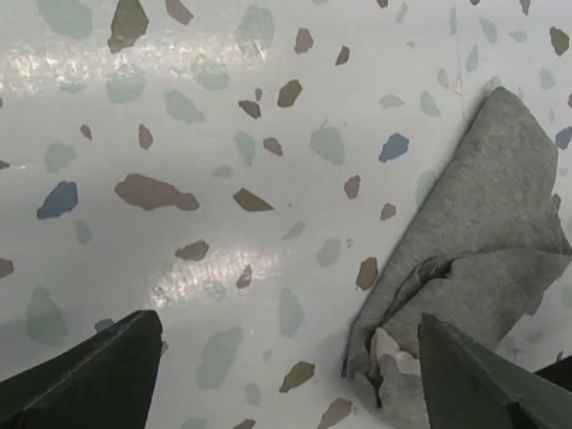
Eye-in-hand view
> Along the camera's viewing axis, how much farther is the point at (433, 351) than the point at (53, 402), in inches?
1.6 in
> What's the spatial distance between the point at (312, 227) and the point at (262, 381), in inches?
2.7 in
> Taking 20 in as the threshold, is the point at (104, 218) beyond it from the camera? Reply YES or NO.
NO
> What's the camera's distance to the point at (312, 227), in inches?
9.5 in
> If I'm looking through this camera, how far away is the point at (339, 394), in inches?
10.1 in
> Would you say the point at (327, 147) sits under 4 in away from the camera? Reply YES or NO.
NO
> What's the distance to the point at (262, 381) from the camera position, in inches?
9.2 in
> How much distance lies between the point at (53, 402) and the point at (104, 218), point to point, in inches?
4.6 in
